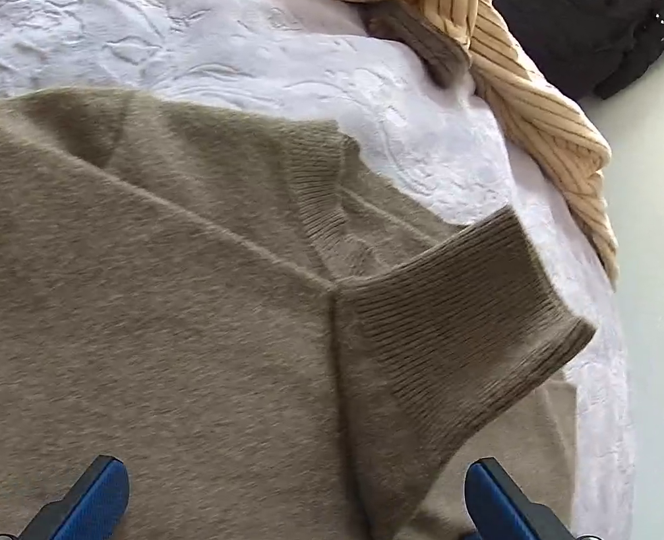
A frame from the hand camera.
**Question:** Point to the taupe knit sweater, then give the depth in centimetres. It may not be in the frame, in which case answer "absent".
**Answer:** 134,313, 12.9cm

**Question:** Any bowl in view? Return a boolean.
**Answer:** false

